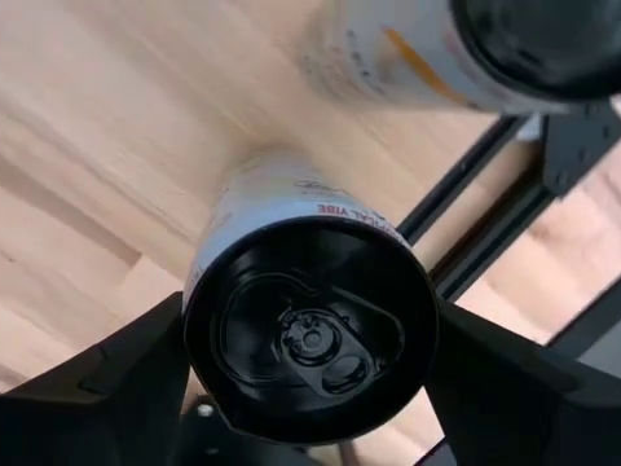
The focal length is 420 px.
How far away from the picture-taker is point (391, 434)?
0.358m

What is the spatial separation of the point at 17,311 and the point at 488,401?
1.014 feet

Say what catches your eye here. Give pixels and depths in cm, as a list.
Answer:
- white can (308, 329): 9.3 cm

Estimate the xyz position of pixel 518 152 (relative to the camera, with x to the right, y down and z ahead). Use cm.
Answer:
(13.7, -5.4, 29.1)

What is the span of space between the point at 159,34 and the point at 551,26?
18.2 centimetres

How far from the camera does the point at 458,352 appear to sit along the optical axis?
86mm

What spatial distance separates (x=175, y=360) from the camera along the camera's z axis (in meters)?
0.083

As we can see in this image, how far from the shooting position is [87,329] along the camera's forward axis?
28.6 centimetres

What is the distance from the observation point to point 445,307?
97mm

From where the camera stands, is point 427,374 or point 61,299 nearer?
point 427,374

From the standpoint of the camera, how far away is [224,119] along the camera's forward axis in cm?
22.0

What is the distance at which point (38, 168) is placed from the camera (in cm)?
24.9

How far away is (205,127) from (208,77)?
26 millimetres

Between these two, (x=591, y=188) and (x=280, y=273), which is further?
(x=591, y=188)

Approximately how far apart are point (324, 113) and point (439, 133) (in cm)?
6.7

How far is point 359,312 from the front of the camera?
94 millimetres

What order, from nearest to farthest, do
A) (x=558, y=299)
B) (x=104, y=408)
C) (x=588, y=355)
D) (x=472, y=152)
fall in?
(x=104, y=408), (x=588, y=355), (x=472, y=152), (x=558, y=299)

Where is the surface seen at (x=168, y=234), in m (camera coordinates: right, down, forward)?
(-0.097, 0.001, 0.277)
